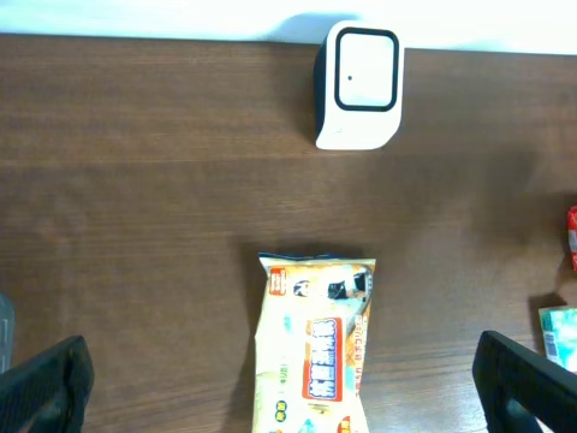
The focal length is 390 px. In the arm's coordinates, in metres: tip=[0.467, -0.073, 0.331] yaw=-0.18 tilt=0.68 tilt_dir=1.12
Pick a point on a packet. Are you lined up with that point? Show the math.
Packet: pixel (315, 312)
Where the gripper would land if it went straight down: (218, 307)
Error right in the picture ≈ 0.101 m
Error up in the picture ≈ -0.003 m
Picture right, in the arm's axes = (cos(yaw), sin(yaw)) = (cos(-0.18), sin(-0.18)) = (0.984, -0.179)
Picture up, in the arm's axes = (-sin(yaw), cos(yaw)) = (0.179, 0.984)
Move = error right * picture right + error up * picture up = 0.101 * (0.984, -0.179) + (-0.003) * (0.179, 0.984) = (0.099, -0.021) m
Target = tip + move = (0.467, -0.073) + (0.099, -0.021) = (0.566, -0.094) m
Length of the move = sqrt(0.099^2 + (-0.021)^2) = 0.101 m
Lined up (within 0.02 m)? 0.101 >= 0.02, so no
